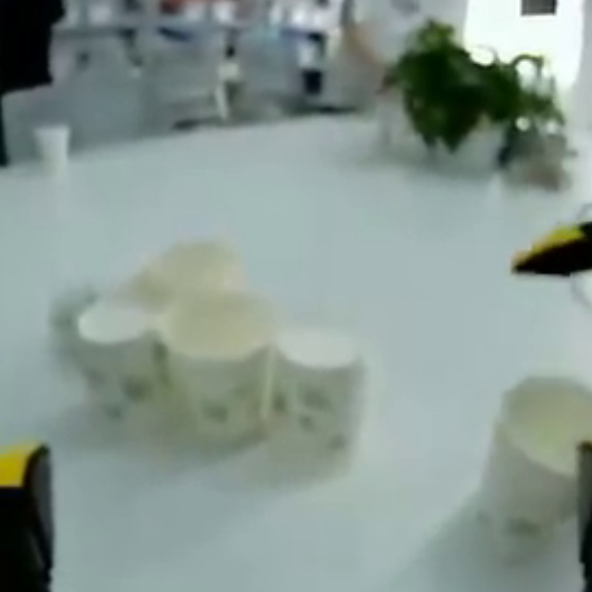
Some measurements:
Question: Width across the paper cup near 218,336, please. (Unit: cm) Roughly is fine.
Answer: 6 cm

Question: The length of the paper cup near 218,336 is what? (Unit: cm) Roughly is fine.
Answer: 10 cm

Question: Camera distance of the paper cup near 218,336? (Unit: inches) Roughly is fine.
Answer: 11 in

